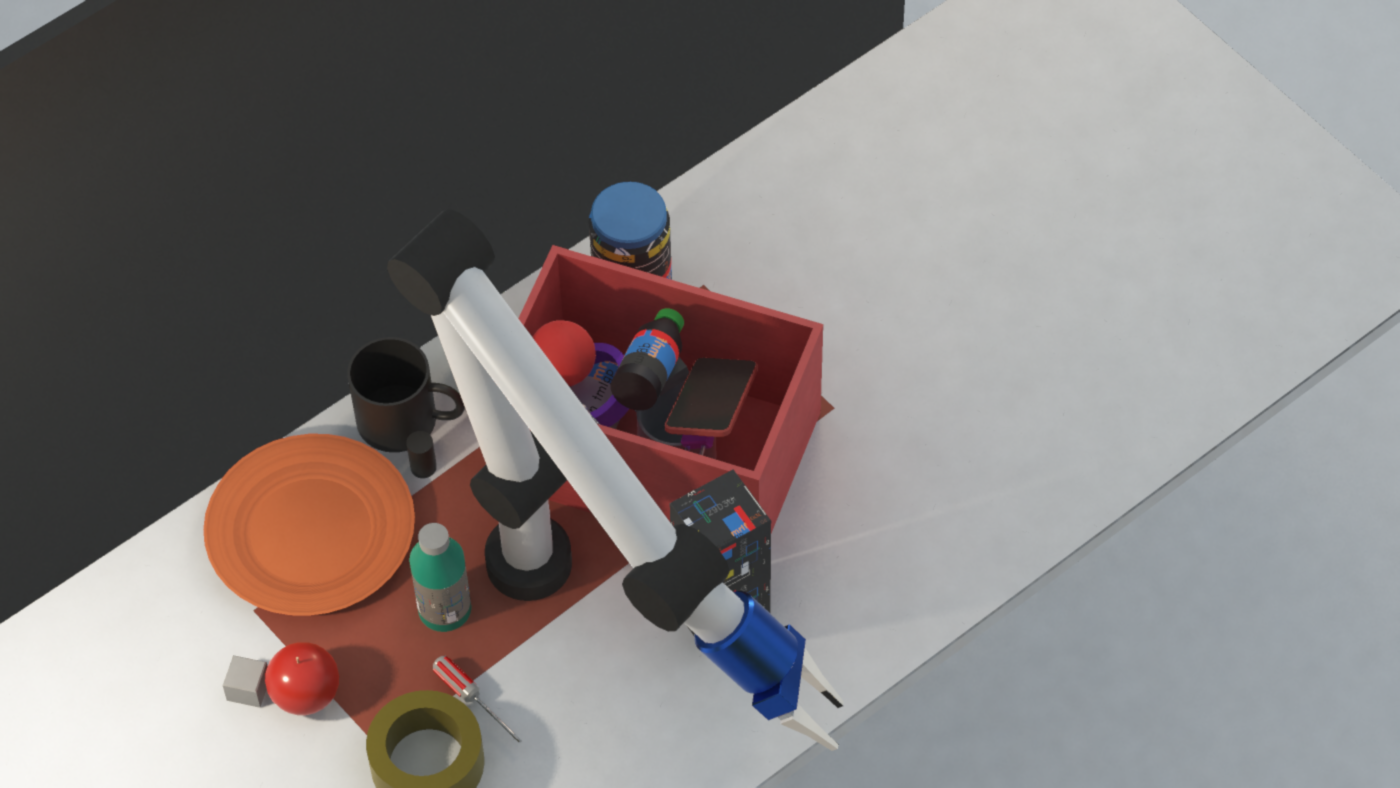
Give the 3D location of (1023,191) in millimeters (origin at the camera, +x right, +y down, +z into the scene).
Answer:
(362, -227, 3806)

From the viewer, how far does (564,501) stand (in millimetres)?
3587

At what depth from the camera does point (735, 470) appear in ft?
11.200

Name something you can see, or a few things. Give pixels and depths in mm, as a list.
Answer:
- screwdriver [464, 686]: 3453 mm
- bottle [648, 361]: 3472 mm

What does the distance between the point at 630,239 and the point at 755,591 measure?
0.416 m

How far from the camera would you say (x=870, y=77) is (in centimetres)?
389.6

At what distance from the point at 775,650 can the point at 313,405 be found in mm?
1213

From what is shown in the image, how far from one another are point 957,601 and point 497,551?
1.574 ft

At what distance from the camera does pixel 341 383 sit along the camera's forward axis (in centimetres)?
425.2

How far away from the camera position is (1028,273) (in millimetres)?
3746

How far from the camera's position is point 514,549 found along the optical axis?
3478 millimetres

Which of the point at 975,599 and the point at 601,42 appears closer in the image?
the point at 975,599

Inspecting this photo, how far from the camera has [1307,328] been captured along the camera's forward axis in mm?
3701

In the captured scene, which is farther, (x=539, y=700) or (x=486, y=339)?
(x=539, y=700)

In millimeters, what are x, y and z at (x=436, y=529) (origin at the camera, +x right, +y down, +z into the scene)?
(-264, 136, 3405)

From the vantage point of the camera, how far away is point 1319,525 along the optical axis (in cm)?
458.8

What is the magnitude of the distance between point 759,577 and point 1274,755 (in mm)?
1236
